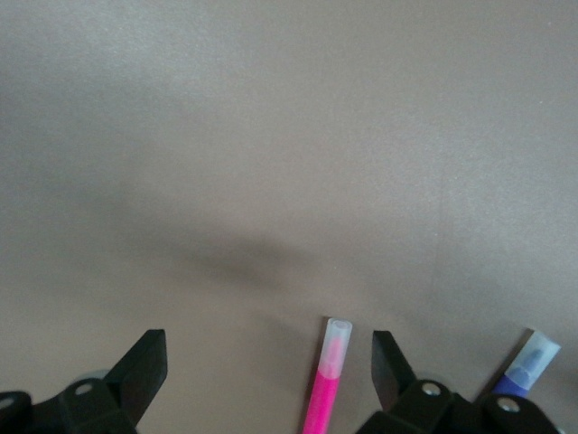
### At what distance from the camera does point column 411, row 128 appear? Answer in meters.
roughly 0.202 m

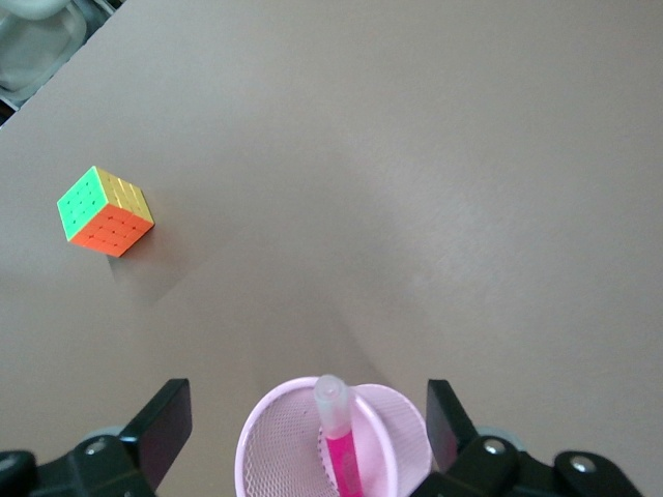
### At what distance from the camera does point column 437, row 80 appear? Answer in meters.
roughly 0.346 m

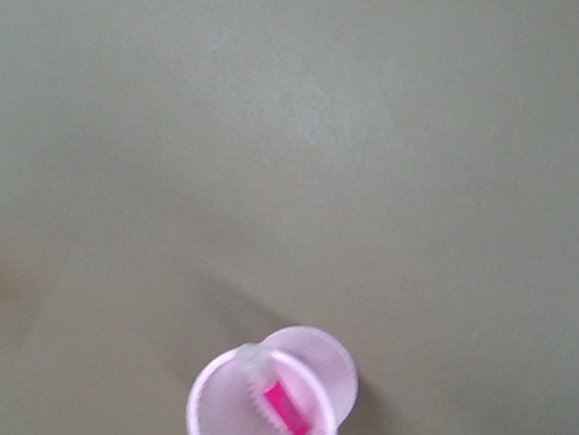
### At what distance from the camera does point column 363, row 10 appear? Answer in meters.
roughly 0.398 m

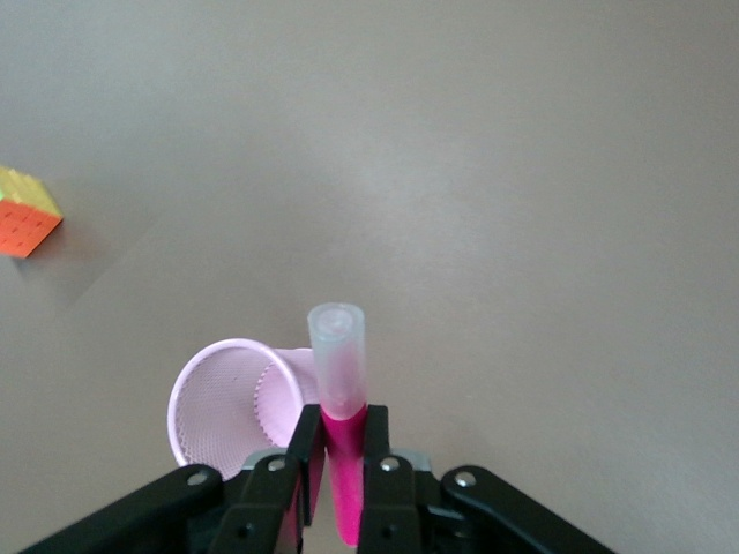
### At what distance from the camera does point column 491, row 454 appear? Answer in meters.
roughly 0.308 m

